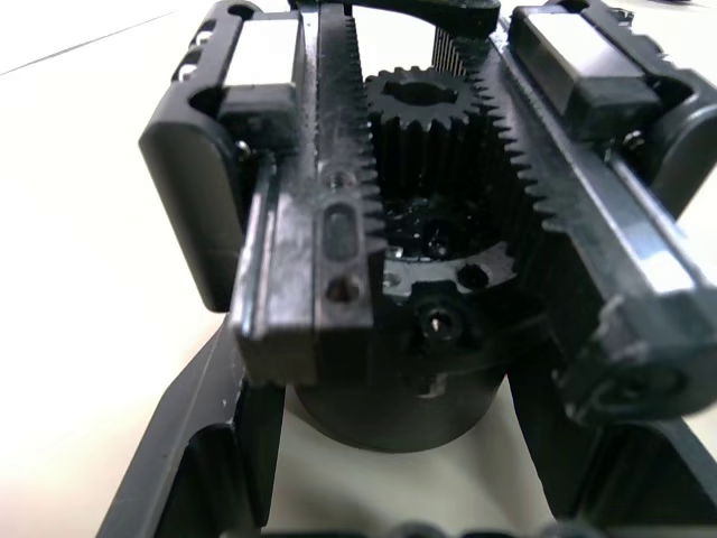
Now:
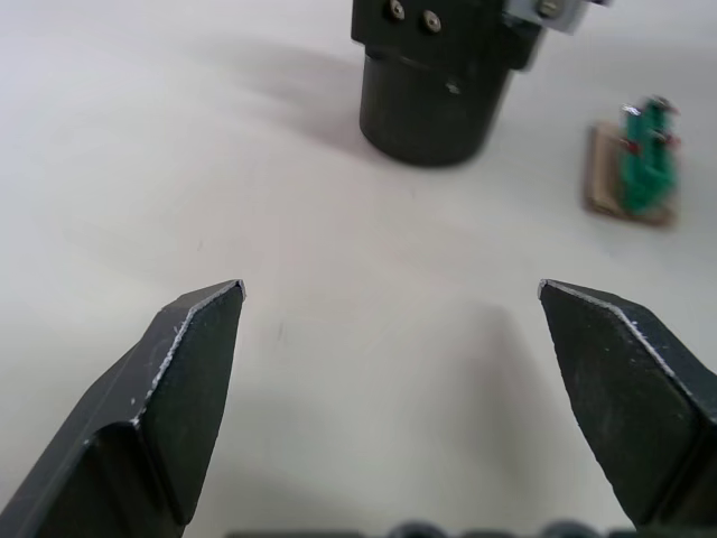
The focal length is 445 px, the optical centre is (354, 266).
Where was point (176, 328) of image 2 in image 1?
on the gripper
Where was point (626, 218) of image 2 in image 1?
out of view
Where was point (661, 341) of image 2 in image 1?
on the gripper
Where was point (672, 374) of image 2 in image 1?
on the gripper
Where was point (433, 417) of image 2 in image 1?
out of view
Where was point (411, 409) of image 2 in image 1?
out of view
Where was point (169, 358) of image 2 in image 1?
on the gripper
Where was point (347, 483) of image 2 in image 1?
out of view
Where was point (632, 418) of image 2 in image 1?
on the gripper
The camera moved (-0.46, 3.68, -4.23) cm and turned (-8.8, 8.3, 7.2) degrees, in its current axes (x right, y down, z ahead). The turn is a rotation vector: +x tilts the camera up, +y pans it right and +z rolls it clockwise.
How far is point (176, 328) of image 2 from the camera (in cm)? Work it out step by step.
Same point in image 1: it moves with the camera, so can't triangulate
Depth ≈ 7.1 cm
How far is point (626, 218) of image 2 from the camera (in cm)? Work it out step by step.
Same point in image 1: out of view, so can't triangulate
Depth ≈ 13.7 cm
